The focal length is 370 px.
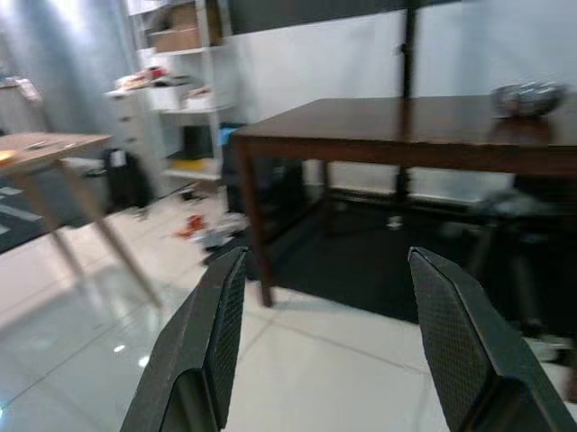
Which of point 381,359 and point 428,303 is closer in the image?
point 428,303

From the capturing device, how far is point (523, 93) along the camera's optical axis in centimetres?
85.4

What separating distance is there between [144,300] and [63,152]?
2.048ft

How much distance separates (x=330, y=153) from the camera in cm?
90.7

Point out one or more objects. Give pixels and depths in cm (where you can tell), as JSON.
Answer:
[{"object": "lighter wooden table", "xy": [44, 148], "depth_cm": 104.0}, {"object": "dark wooden table", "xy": [379, 126]}]

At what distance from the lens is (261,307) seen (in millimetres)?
1262

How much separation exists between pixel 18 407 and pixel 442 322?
4.182 ft

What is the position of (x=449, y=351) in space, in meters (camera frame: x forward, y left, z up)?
(0.081, -0.036, -0.032)

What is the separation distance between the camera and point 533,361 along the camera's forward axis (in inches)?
2.65

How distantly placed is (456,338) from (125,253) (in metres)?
1.301

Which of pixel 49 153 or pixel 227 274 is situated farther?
pixel 49 153

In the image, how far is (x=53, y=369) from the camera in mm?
1085

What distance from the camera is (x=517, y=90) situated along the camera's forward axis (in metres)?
0.891

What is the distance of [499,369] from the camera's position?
65 mm

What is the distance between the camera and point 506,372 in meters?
0.065

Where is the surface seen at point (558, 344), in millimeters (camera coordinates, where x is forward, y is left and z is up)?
(903, -670, -335)

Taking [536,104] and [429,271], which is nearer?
[429,271]

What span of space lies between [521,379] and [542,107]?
0.984 m
